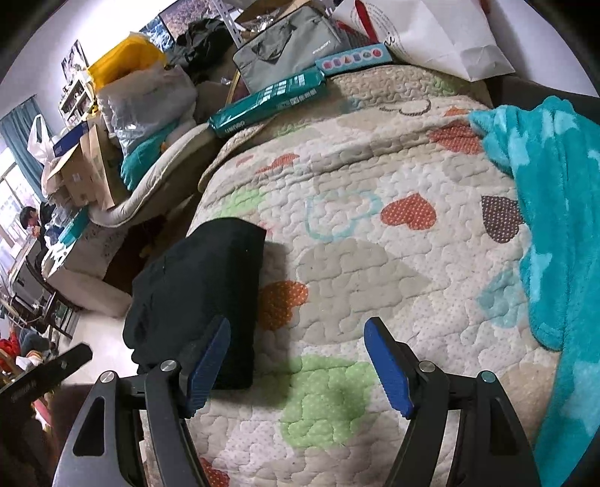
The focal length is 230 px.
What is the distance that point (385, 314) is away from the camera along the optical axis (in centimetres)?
17.9

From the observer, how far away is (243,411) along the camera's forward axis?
6.39 inches

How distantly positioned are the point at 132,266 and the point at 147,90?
89.9 cm

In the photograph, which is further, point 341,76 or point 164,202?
point 164,202

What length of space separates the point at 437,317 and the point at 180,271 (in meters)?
0.24

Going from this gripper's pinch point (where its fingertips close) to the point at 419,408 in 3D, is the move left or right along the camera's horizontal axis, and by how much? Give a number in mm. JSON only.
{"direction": "right", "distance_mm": 37}

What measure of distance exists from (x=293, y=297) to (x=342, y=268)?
0.06 meters

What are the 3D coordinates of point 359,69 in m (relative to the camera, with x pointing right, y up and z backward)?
(0.165, 0.504, -0.448)

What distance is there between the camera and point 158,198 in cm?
57.6

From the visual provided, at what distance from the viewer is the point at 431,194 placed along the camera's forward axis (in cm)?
23.4

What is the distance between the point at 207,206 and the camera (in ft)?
1.37

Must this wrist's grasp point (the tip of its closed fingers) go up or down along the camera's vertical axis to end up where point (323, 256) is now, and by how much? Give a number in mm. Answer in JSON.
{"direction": "up", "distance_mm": 38}

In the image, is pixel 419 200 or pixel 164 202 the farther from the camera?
pixel 164 202

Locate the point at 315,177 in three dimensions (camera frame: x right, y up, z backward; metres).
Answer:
(0.027, 0.122, -0.331)

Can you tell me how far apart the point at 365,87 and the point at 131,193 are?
803mm

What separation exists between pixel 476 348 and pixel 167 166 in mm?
692

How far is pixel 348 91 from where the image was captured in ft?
1.46

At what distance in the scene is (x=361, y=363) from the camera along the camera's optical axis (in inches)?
6.28

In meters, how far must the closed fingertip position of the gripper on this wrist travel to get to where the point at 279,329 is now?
0.08

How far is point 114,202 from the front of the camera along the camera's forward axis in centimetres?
61.4

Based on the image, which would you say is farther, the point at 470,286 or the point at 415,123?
the point at 415,123

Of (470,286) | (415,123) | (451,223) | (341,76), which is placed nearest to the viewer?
(470,286)

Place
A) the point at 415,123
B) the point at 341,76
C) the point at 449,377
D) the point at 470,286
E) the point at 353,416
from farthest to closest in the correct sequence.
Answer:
1. the point at 341,76
2. the point at 415,123
3. the point at 470,286
4. the point at 353,416
5. the point at 449,377

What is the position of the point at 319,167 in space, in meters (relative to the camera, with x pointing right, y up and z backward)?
(0.033, 0.136, -0.325)

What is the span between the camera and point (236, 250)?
20.8 cm

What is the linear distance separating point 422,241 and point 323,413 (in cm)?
18.1

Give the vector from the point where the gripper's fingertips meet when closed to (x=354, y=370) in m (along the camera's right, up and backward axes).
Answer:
(0.043, -0.049, -0.028)
